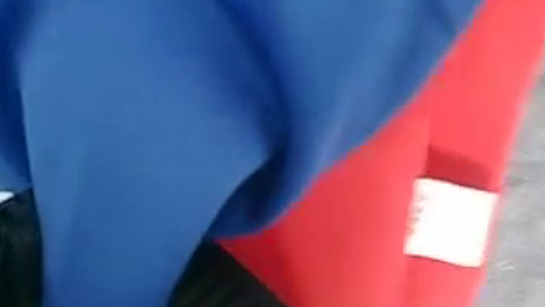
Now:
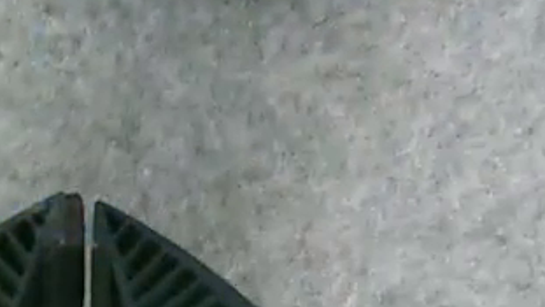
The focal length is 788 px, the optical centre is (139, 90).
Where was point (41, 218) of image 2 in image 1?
on the gripper
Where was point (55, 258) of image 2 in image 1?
on the gripper
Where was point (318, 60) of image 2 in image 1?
out of view
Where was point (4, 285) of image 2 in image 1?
on the gripper
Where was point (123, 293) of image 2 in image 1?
on the gripper
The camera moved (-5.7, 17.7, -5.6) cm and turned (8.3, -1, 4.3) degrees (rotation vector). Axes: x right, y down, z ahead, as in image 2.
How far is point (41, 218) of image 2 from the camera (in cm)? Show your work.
In image 1: it moves with the camera, so can't triangulate
Depth ≈ 13.1 cm
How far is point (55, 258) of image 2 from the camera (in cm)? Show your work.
In image 1: it moves with the camera, so can't triangulate
Depth ≈ 12.2 cm
